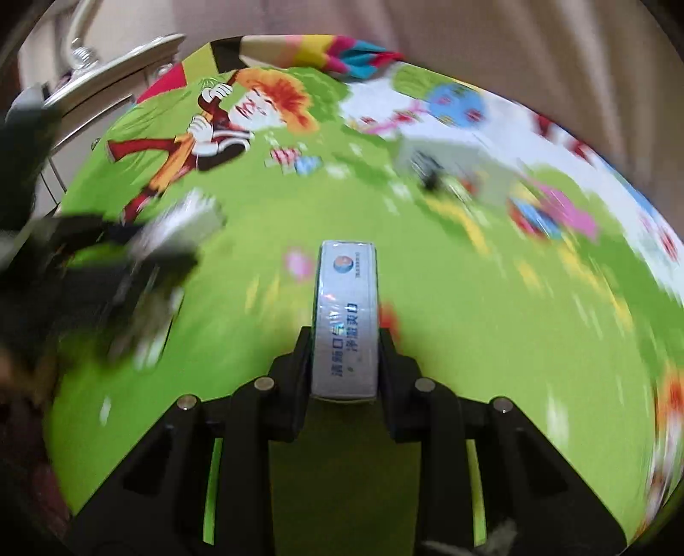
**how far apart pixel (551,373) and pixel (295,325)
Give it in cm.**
15 cm.

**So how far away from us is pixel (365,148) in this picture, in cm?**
27 cm.

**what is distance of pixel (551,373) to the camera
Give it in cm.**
11 cm.

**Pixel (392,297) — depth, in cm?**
15 cm.

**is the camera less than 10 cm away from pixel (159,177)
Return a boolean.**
False

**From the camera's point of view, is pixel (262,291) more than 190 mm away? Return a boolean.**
False

